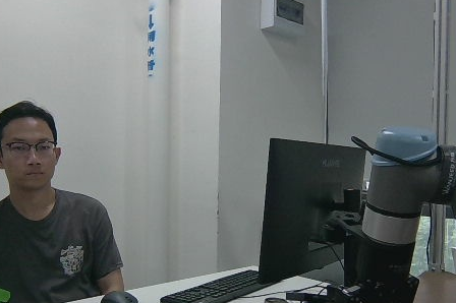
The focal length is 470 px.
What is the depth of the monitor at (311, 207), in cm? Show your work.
Real span ≈ 31.3 cm
Opposite edges: (306, 271), (317, 144)
Span in pixels = √((317 - 306)² + (271 - 144)²) = 127 px
Distance = focal length × real span / span in pixels = 470 × 31.3 / 127 = 115.8 cm
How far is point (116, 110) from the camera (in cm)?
256.3
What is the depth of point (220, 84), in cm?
234.5
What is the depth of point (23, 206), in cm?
142.2
